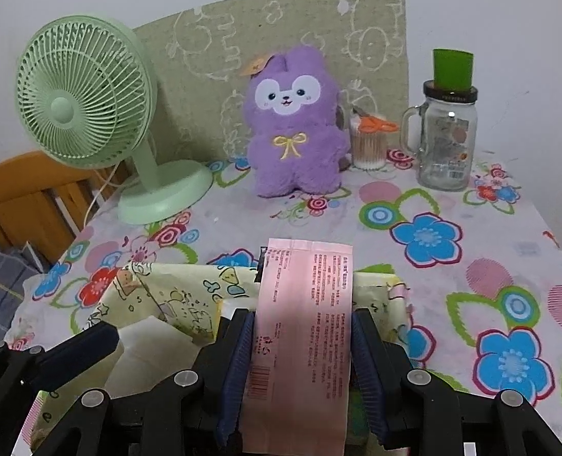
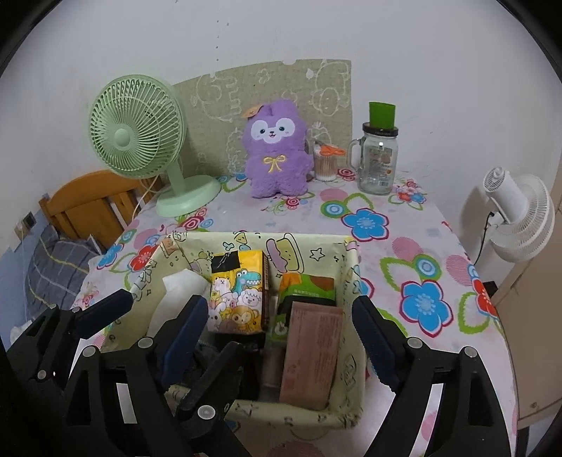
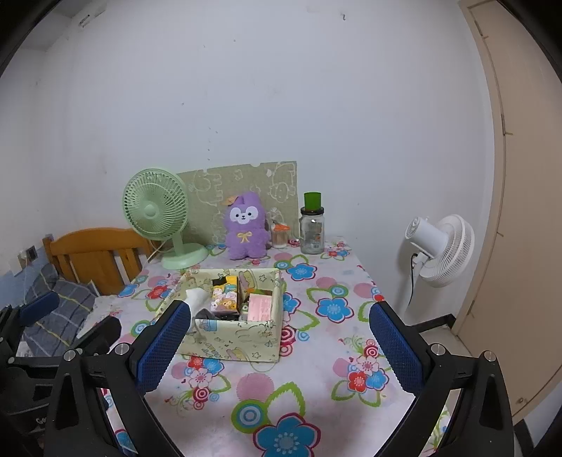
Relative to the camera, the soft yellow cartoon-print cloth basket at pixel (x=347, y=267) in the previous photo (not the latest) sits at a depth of 169 millimeters.
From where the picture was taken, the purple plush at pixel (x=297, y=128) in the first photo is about 393 millimeters away.
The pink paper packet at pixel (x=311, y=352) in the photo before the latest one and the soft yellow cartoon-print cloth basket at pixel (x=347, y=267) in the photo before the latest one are 72 millimeters apart.
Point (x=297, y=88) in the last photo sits 600 millimeters from the camera.
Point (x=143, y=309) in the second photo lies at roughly 168 millimeters from the camera.
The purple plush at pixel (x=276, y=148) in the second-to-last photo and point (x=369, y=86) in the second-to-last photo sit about 278 millimeters from each other.
